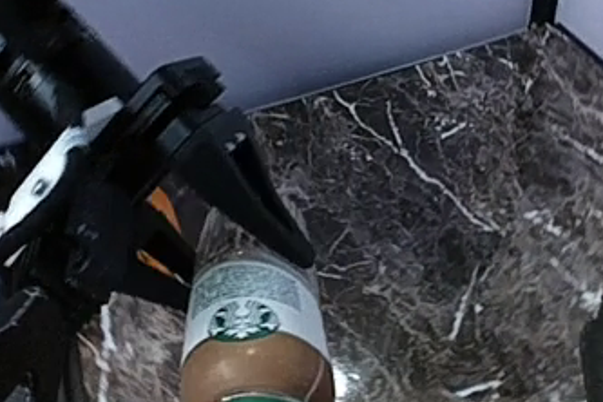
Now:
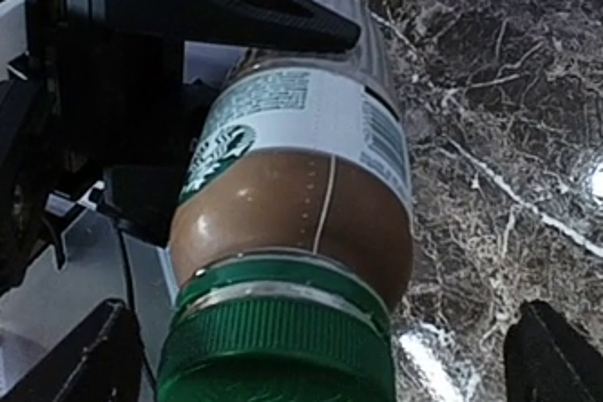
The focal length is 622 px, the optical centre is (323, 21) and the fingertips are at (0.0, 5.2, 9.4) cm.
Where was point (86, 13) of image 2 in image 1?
[168, 153]
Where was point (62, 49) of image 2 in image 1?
[123, 157]
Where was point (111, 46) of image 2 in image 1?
[160, 176]
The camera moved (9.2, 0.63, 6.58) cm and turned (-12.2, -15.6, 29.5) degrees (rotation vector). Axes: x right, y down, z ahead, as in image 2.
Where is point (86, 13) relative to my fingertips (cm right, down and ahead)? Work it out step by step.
Same point in image 1: (168, 153)
Lens distortion: large, but it mostly cancels out here
Without the rotation = (168, 153) rotated by (12.2, 15.6, -29.5) degrees = (384, 37)
Parallax in x = 384 - 86 = 298 px
Pixels from centre = 384 - 323 = 61 px
Depth = (focal length · move right - pixels from centre · move ahead) / parallax = (622 · 9.2 - 61 · 6.58) / 298 = (5722.4 - 401.38) / 298 = 5321.02 / 298 = 17.9 cm
Right of the camera ≈ -7.2 cm
Down from the camera ≈ -0.2 cm
Offset = (right, down, depth) - fingertips = (-7.2, -0.2, 17.9) - (0.0, 5.2, 9.4) = (-7.2, -5.4, 8.5) cm
Would the fingertips close on that exact spot? no
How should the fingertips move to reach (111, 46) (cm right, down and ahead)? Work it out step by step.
Same point in image 1: (160, 176)
Lens distortion: small
Without the rotation = (160, 176) rotated by (12.2, 15.6, -29.5) degrees = (388, 58)
Parallax in x = 388 - 111 = 277 px
Pixels from centre = 388 - 323 = 65 px
Depth = (focal length · move right - pixels from centre · move ahead) / parallax = (622 · 9.2 - 65 · 6.58) / 277 = (5722.4 - 427.7) / 277 = 5294.7 / 277 = 19.1 cm
Right of the camera ≈ -6.8 cm
Down from the camera ≈ 0.8 cm
Offset = (right, down, depth) - fingertips = (-6.8, 0.8, 19.1) - (0.0, 5.2, 9.4) = (-6.8, -4.4, 9.7) cm
Would the fingertips close on that exact spot? no
